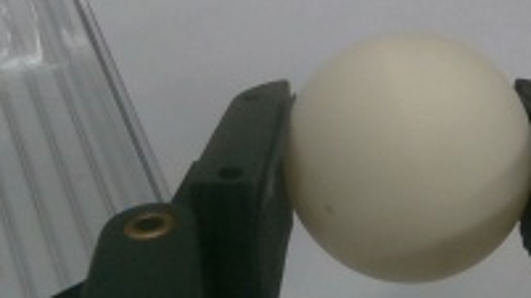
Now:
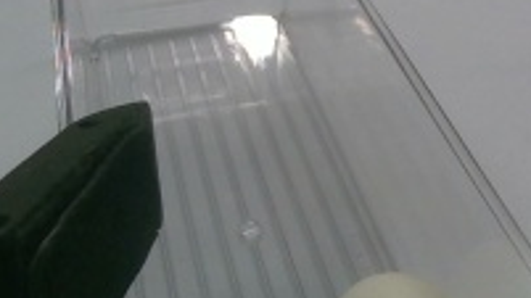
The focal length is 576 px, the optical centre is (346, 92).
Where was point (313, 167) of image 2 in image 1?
[67, 169]
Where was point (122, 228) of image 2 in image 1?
on the gripper
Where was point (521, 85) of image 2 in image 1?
[325, 39]
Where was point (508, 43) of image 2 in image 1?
out of view
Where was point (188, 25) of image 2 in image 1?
out of view
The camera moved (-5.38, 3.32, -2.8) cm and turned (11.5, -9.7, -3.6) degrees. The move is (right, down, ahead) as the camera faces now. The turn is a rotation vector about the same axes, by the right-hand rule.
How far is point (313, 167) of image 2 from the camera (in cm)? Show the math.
Match in image 1: (67, 169)
Lens distortion: small
Corrected for the turn = (67, 169) rotated by (-11.5, 9.7, 3.6) degrees = (163, 268)
Shift in x = 163 - 313 = -150 px
Pixels from centre = 163 - 346 = -183 px
Depth = (focal length * move right - pixels from centre * move ahead) / shift = (576 * (-5.38) - (-183) * (-2.8)) / (-150) = (-3098.88 - 512.4) / (-150) = -3611.28 / (-150) = 24.1 cm
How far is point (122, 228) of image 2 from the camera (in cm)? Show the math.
Match in image 1: it moves with the camera, so can't triangulate
Estimated depth ≈ 7.9 cm
